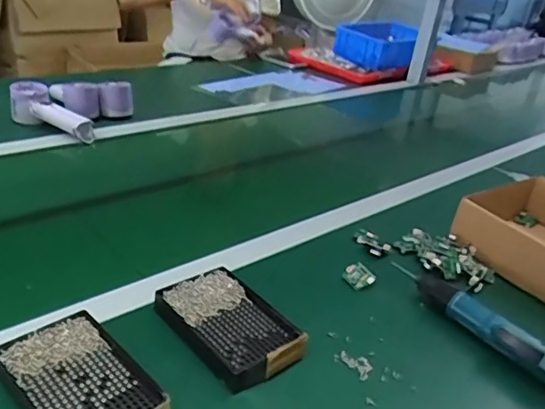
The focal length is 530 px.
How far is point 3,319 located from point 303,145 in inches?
32.39

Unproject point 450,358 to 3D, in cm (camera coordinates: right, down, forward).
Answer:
(17.9, 15.6, 53.8)

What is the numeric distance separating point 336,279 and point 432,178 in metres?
0.398

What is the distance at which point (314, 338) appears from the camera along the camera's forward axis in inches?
21.33

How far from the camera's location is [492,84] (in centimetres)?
212.0

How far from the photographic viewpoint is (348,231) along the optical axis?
0.746 m

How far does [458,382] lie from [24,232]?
19.56 inches

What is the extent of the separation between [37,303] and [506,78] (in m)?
2.139

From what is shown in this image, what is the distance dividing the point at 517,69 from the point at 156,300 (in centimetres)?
213.4

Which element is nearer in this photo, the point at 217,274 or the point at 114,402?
the point at 114,402

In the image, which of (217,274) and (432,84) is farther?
(432,84)

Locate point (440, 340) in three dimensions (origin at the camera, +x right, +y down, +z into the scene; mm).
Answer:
(178, 144, 564)

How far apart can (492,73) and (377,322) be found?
1.762 meters

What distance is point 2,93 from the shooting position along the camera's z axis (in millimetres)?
996

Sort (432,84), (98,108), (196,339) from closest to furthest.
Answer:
(196,339), (98,108), (432,84)

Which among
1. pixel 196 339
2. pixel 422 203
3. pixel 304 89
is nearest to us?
pixel 196 339

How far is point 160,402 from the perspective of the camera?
0.426m

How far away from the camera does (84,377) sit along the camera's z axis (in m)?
0.442

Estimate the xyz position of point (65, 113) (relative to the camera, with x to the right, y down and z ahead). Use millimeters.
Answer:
(-367, -162, 925)

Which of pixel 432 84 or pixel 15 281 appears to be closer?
pixel 15 281

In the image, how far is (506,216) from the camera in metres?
0.842

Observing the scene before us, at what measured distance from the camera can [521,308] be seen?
65.0cm

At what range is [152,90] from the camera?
5.821 ft
